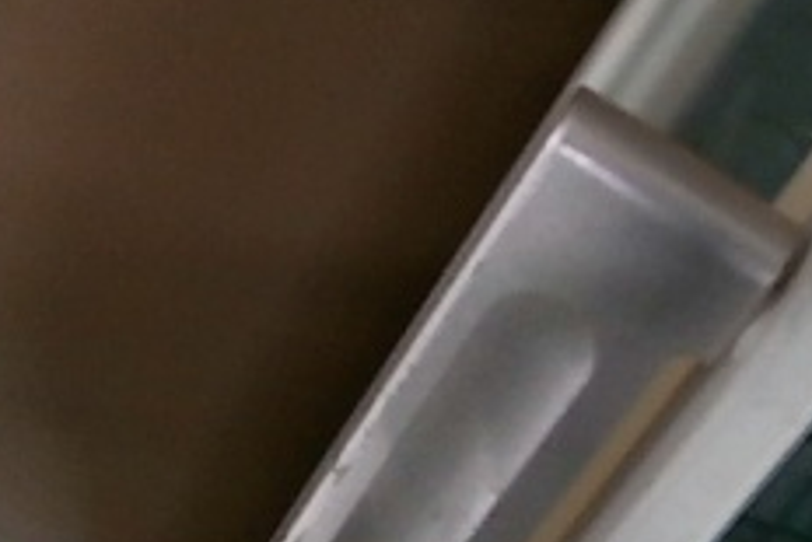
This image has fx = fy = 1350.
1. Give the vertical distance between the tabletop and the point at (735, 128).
~5.3 cm.
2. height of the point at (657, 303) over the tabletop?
~16.0 cm.
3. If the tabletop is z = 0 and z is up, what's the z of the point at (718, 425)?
~16.5 cm.
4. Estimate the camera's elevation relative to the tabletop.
~25.3 cm.
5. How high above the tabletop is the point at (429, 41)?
~0.0 cm.
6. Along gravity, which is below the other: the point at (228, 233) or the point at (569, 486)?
The point at (228, 233).
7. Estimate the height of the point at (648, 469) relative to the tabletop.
~16.4 cm.
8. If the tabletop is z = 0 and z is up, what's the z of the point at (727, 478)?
~16.8 cm.
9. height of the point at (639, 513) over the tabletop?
~16.6 cm.
